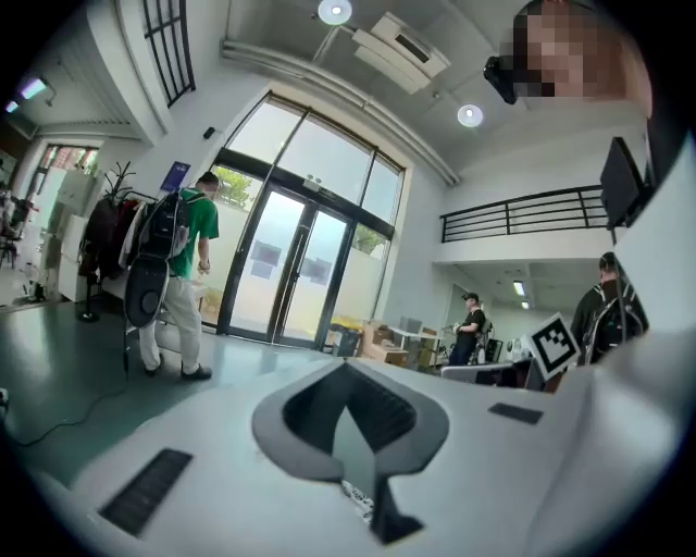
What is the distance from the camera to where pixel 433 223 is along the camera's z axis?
11.732 feet

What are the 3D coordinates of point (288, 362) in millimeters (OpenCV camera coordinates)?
(-749, 1088, 1940)

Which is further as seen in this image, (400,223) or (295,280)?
(400,223)

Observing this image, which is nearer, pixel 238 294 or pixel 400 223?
pixel 238 294

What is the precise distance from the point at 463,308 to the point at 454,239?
2357mm

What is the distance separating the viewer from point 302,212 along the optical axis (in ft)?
8.208

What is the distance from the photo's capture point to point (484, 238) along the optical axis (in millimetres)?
2678

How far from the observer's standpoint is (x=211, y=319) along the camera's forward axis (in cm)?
191.5

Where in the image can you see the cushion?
(357, 497)

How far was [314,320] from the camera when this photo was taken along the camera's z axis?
265.1cm

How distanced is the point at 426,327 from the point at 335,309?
2.266m

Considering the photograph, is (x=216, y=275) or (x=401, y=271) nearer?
(x=216, y=275)

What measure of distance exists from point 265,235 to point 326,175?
154.2 cm

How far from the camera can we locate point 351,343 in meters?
2.581

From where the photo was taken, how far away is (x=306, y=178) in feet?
7.954

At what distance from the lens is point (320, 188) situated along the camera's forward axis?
2.564m

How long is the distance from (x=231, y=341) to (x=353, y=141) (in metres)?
4.273

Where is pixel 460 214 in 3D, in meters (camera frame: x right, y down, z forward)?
(2.671, -1.508, 3.276)
